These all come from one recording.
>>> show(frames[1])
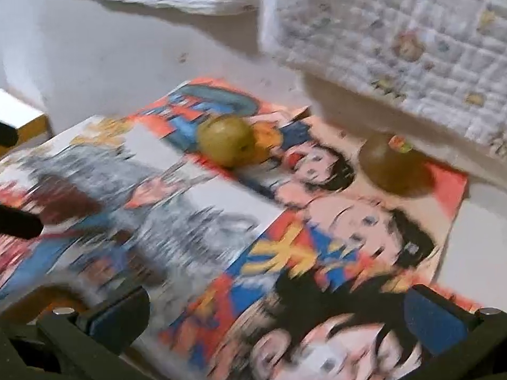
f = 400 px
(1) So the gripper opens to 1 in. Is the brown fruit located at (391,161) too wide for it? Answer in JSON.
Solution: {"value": true}
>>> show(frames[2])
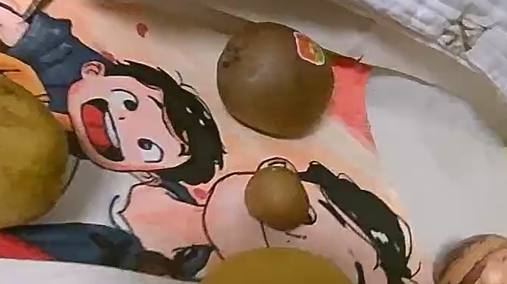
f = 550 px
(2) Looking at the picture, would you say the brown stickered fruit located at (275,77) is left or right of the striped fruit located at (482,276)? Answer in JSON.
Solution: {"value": "left"}
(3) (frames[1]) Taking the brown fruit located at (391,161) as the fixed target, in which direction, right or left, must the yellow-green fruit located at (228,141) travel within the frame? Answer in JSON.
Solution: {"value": "right"}
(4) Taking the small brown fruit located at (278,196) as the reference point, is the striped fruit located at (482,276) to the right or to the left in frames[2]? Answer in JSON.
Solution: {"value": "right"}
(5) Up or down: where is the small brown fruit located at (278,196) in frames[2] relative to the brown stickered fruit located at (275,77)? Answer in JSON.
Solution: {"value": "down"}
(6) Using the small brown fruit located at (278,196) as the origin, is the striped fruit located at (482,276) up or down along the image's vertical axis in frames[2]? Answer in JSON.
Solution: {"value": "down"}
